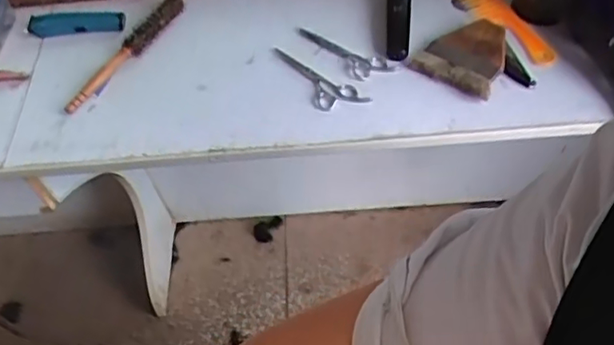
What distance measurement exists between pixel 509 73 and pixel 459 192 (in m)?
0.643

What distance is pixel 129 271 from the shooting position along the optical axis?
4.704ft

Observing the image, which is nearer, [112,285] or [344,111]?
[344,111]

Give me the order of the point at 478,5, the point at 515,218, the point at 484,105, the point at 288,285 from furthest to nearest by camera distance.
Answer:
the point at 288,285, the point at 478,5, the point at 484,105, the point at 515,218

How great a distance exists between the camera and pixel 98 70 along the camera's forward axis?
0.837 metres

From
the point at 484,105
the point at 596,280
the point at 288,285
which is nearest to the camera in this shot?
the point at 596,280

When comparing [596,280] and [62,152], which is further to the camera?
[62,152]

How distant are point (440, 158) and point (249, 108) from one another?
0.525 meters

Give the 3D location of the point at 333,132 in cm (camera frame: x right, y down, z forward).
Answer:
(4.0, -6.0, 87.1)

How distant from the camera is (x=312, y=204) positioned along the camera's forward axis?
1478mm

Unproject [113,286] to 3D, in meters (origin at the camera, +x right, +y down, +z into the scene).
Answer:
(-0.479, 0.283, 1.434)

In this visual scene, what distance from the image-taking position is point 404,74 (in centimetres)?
80.9

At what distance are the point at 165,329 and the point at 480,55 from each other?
0.988 meters

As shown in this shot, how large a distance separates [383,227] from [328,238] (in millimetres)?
148

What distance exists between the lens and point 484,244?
0.244 metres

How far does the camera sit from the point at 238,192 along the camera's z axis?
1411 mm

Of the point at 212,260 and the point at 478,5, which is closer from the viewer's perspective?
the point at 478,5

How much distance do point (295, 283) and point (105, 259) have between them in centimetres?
47.6

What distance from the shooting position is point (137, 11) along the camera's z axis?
887 millimetres

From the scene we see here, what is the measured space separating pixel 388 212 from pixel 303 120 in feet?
2.492

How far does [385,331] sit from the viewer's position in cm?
25.1

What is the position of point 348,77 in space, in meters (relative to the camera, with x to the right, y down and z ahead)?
(0.058, -0.135, 0.821)

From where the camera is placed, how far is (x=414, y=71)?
31.65 inches
